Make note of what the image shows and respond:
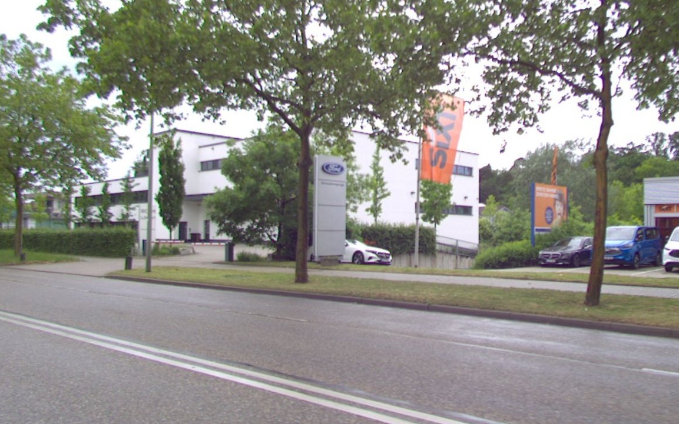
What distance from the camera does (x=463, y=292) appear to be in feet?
47.8

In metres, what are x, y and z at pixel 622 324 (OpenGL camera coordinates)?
(4.94, -1.91, -9.76)

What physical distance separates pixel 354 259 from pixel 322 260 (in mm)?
3319

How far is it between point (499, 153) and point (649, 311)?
5.46 m

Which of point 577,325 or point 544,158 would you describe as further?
point 544,158

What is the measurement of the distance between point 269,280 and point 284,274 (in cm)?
248

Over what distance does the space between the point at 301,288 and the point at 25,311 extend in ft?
23.2

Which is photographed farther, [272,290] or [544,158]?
[544,158]

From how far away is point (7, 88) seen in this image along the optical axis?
3516cm

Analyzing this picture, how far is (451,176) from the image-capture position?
22.0 metres

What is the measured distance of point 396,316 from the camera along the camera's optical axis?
38.8 feet

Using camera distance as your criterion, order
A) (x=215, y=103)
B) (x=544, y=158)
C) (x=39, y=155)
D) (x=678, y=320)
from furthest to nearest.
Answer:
(x=544, y=158) > (x=39, y=155) > (x=215, y=103) > (x=678, y=320)

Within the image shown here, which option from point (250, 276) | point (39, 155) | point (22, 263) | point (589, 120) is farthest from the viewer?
point (39, 155)

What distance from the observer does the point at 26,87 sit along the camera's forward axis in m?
33.6

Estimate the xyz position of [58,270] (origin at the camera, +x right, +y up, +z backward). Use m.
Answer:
(-13.15, -2.71, -29.38)

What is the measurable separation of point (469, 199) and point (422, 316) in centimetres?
4853

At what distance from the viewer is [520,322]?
1107 cm

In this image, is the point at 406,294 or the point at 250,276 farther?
the point at 250,276

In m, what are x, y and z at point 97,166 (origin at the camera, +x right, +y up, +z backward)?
(-14.69, 2.71, -38.03)

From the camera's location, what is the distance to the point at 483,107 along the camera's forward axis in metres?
14.7

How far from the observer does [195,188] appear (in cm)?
5869

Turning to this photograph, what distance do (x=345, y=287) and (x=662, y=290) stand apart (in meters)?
8.48

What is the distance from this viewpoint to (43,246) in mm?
45159
